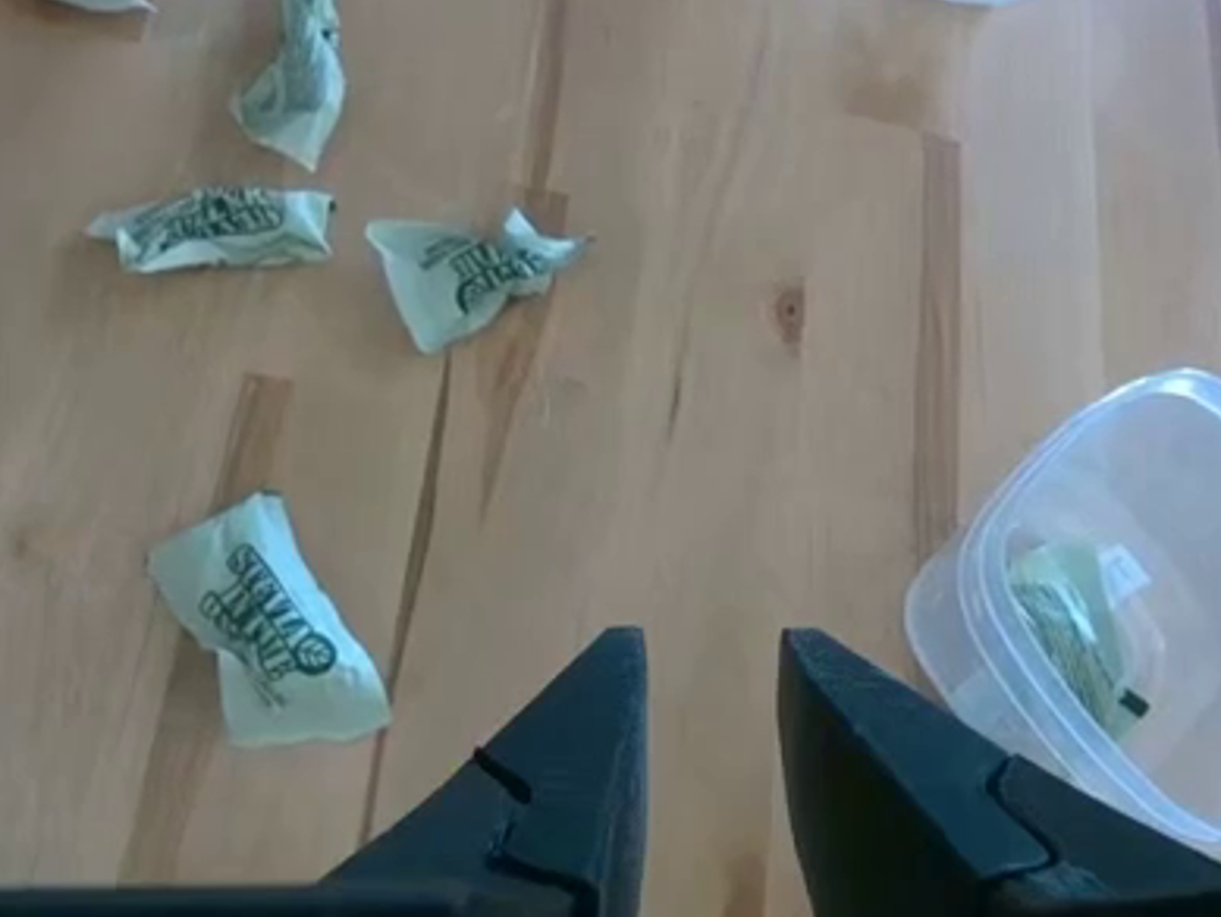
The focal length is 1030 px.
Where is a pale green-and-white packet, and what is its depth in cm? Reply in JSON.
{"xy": [249, 604], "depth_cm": 20.2}
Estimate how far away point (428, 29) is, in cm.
26.4
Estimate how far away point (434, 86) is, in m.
0.259
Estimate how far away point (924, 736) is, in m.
0.081
